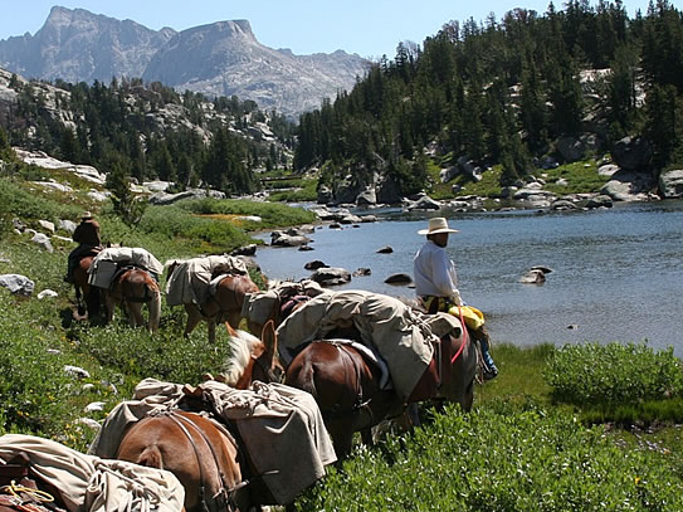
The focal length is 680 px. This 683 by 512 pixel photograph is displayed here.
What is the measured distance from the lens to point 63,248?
26.8 metres

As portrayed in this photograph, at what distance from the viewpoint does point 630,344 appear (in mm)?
15488

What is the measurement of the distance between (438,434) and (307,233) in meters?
56.0

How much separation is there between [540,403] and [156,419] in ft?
32.2

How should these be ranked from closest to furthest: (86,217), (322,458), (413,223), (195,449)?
1. (195,449)
2. (322,458)
3. (86,217)
4. (413,223)

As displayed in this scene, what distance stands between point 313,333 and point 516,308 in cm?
1914

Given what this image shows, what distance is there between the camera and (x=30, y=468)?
12.5 feet

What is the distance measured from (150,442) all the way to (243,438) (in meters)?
1.06

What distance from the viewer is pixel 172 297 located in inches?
576

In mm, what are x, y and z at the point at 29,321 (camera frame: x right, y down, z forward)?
(-6158, 1299, 12783)

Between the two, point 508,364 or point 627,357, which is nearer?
point 627,357

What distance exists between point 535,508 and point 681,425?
7.35 m

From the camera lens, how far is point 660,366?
14.0 metres

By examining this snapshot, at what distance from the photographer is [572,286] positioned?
30.9 meters

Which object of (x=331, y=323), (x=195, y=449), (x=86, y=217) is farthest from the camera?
(x=86, y=217)

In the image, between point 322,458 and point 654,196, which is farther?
point 654,196

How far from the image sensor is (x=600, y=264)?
36.3 m

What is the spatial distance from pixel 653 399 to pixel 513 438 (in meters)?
6.47

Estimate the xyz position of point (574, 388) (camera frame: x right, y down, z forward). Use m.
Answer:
(4.43, 2.56, 13.82)

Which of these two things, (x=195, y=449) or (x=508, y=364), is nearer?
(x=195, y=449)

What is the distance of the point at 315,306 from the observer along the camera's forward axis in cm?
896

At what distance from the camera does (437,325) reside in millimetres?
9684

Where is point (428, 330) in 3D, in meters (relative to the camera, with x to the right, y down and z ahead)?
(1.12, 0.99, 9.22)
